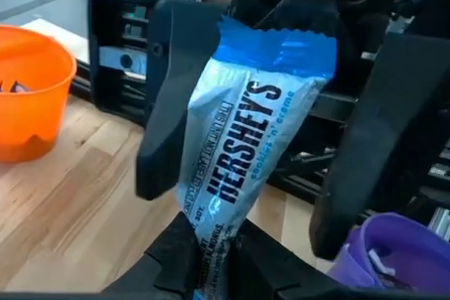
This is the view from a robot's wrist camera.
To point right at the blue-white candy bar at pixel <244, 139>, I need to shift 6 millimeters right and 36 millimeters up.
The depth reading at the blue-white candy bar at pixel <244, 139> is 80 millimeters.
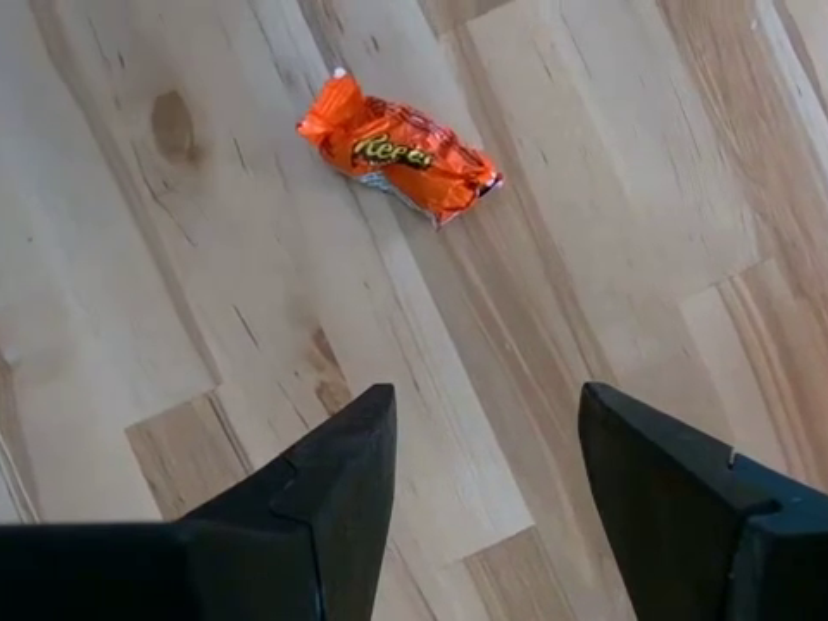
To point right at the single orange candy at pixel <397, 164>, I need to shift 28 millimeters left and 34 millimeters up.
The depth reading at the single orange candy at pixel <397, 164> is 204 millimeters.
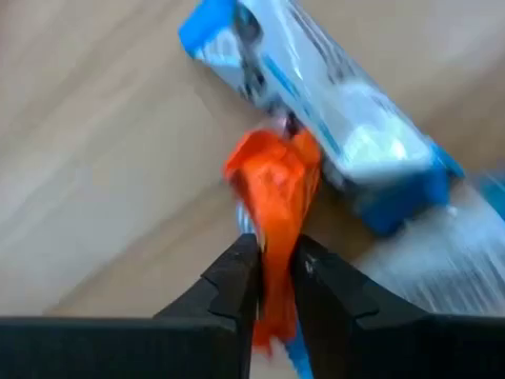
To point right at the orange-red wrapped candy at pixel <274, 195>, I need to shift 2 millimeters left and 22 millimeters up.
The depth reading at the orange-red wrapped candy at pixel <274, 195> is 96 millimeters.
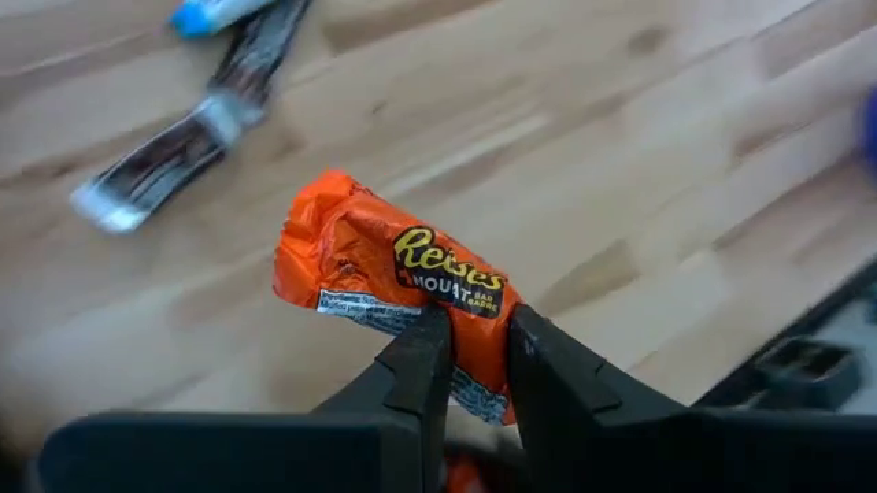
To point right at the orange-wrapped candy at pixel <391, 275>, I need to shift 22 millimeters left and 15 millimeters up.
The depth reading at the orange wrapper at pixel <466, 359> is 97 millimeters.
